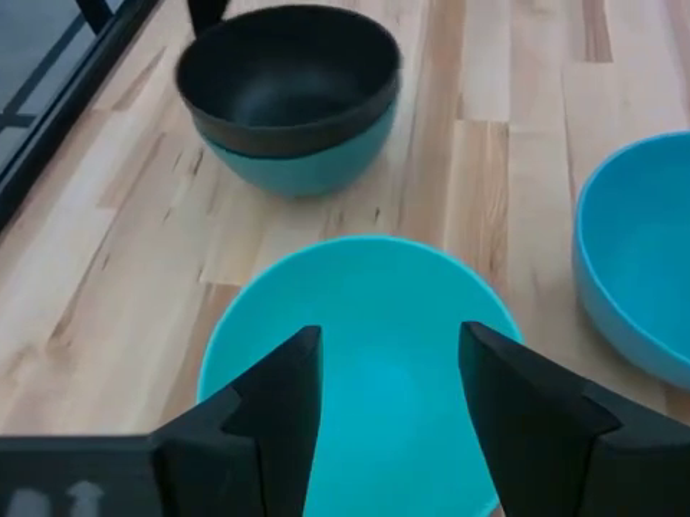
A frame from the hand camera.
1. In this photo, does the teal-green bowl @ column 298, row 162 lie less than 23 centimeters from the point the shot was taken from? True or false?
False.
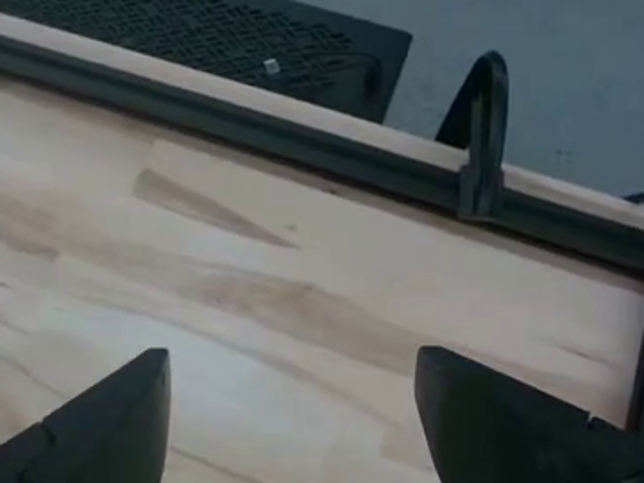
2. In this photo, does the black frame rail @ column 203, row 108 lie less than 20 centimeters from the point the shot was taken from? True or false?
False.
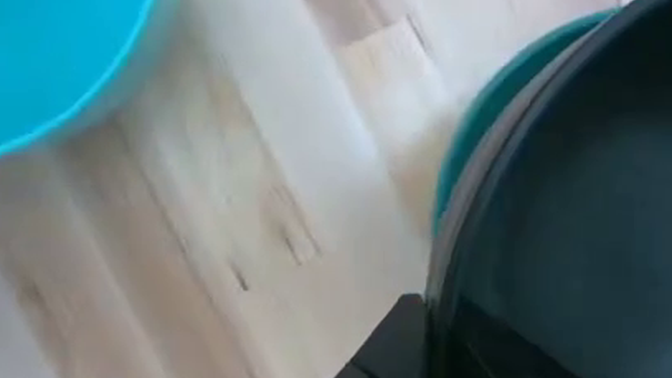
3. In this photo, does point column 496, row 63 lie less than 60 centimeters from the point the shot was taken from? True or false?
True.
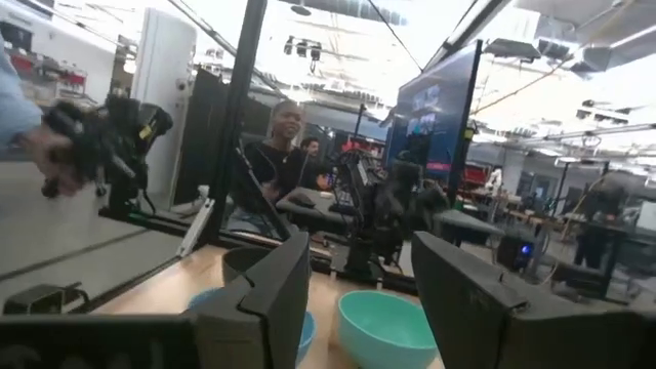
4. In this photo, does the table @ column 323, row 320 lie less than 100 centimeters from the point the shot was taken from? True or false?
True.
